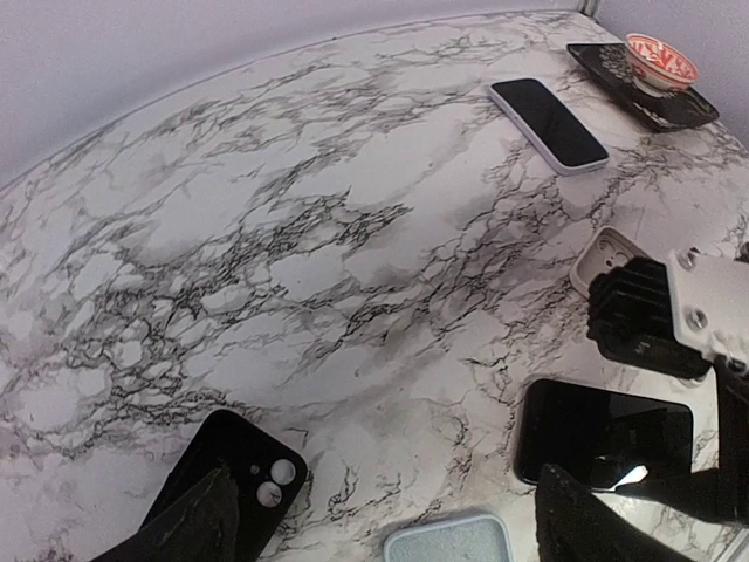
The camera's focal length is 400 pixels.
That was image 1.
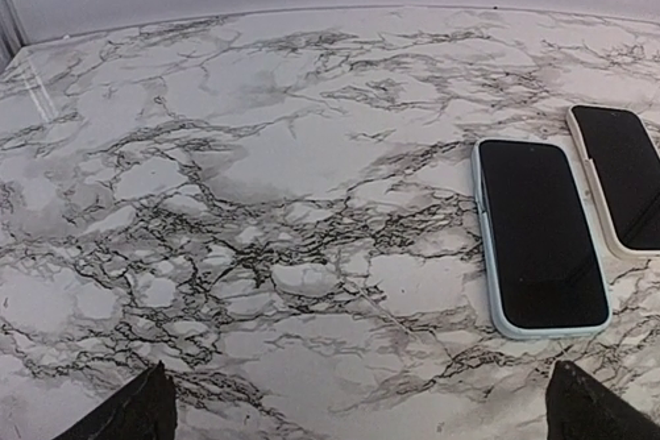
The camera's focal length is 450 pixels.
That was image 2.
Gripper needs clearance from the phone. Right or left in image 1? Left
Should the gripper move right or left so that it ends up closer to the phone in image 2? Right
